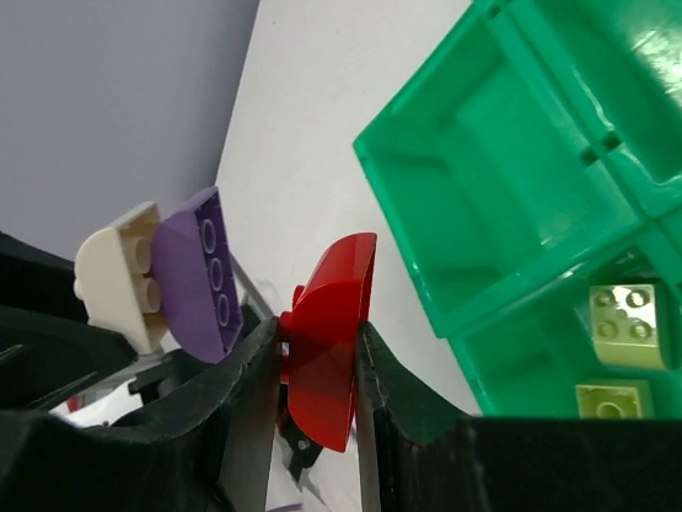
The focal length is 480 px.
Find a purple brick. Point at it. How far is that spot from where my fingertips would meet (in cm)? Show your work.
Where the fingertips would meet: at (318, 330), depth ≈ 14.9 cm
Purple brick: at (191, 251), depth ≈ 17.1 cm
Ahead = object depth - fingertip depth = 17.1 - 14.9 = 2.2 cm
Right of the fingertips ≈ -4.6 cm
Down from the fingertips ≈ -2.5 cm
Total distance = √(ahead² + right² + down²) = √(2.2² + (-4.6)² + (-2.5)²) = 5.7 cm
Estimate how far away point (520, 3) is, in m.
0.221
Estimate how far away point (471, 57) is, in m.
0.300
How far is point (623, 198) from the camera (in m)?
0.190
